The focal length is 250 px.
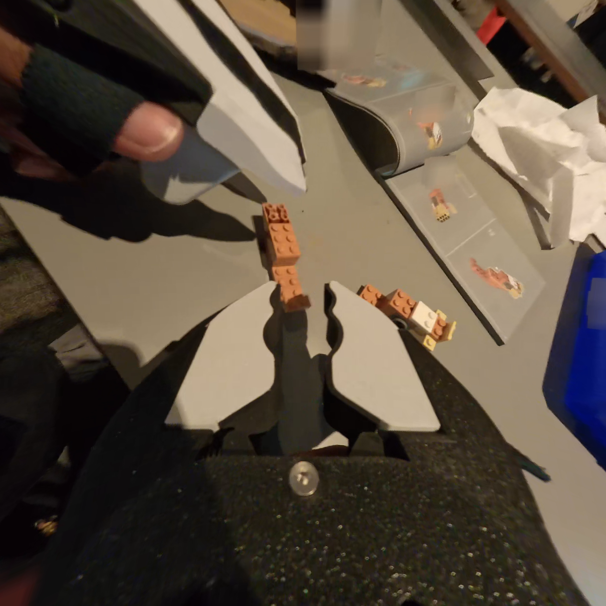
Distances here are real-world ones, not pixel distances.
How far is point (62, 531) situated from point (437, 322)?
185 millimetres

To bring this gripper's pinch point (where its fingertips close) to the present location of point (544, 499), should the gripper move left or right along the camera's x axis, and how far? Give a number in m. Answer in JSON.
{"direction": "right", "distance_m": 0.181}

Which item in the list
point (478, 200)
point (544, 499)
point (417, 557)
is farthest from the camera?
point (478, 200)

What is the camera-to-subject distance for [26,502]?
7.10 inches

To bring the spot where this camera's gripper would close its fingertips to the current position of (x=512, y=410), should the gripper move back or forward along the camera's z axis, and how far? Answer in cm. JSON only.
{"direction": "forward", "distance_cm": 6.4}

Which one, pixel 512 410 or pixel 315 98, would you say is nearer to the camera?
pixel 512 410

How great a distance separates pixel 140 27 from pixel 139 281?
0.106m

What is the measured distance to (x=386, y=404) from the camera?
0.224ft

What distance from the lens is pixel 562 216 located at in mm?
304

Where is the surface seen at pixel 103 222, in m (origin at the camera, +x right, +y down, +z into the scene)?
(-0.111, -0.045, 0.141)

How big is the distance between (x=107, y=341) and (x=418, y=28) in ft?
1.928

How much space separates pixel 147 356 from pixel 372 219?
7.69 inches

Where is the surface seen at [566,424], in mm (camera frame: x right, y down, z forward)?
(234, 108, 226)

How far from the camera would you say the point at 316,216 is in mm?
199

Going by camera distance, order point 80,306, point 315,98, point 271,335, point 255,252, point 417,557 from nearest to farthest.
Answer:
1. point 417,557
2. point 271,335
3. point 80,306
4. point 255,252
5. point 315,98

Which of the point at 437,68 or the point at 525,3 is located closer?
the point at 437,68

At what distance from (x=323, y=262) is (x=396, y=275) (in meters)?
0.067

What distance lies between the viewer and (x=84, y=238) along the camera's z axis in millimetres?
135

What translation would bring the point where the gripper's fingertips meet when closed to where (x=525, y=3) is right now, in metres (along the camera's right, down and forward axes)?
(1.068, -1.426, 1.075)

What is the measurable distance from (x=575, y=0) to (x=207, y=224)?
8394mm

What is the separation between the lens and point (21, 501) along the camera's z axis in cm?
17.8

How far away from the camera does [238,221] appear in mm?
173

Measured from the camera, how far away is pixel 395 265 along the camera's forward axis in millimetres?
213

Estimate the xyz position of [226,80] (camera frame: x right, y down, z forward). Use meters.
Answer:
(-0.026, -0.076, 0.087)

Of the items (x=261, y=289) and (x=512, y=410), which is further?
(x=512, y=410)

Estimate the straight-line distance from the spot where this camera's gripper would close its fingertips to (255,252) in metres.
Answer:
0.048

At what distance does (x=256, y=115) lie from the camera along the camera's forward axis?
9.4cm
